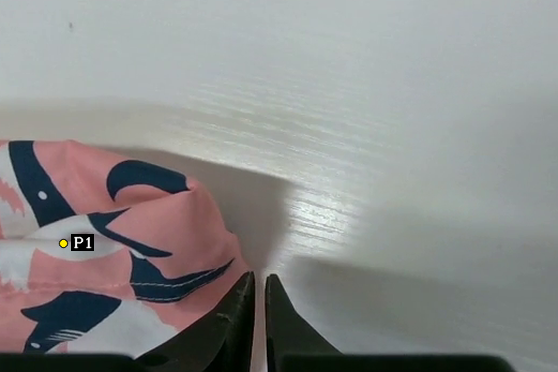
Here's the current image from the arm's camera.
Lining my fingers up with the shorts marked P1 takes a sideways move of 7.0 cm to the left.
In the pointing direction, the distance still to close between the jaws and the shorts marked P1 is 1.0 cm.
